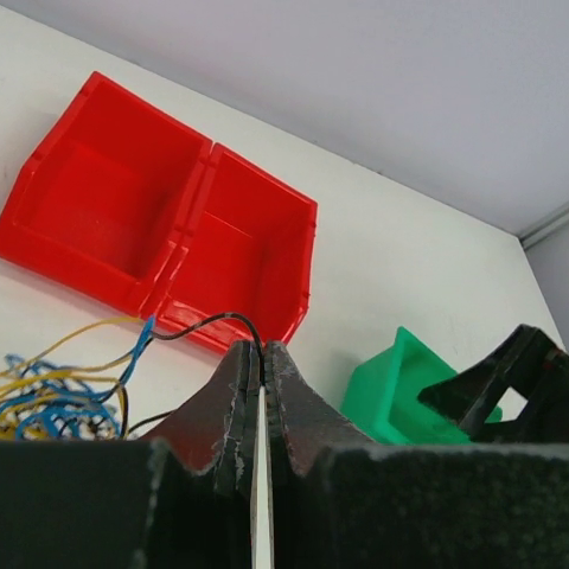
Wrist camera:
The red plastic two-compartment bin at (145,218) has a depth from the camera of 48.3 centimetres.
In reality, the red plastic two-compartment bin at (145,218) is 23.7 centimetres wide.
Taking depth into account, the green plastic bin at (382,406) and the red plastic two-compartment bin at (145,218) are 27.5 centimetres apart.
